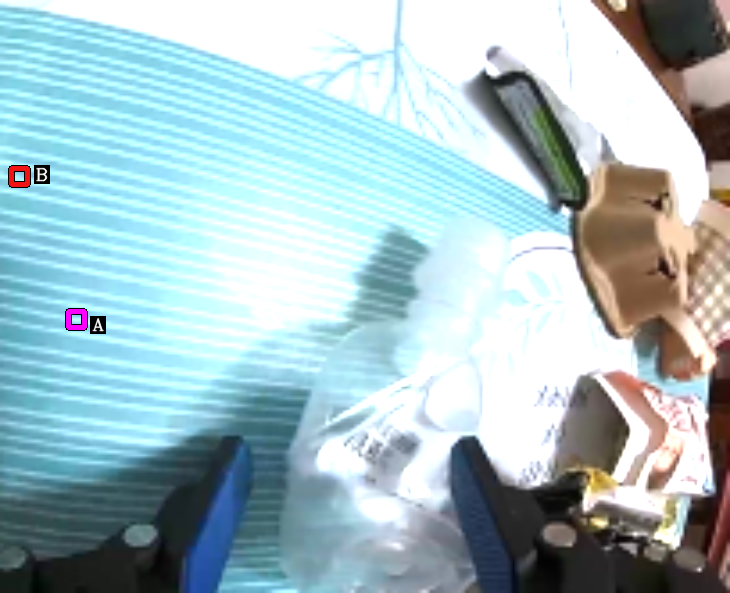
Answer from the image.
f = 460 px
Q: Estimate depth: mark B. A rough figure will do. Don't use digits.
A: four inches
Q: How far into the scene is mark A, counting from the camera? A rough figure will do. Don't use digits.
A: four inches
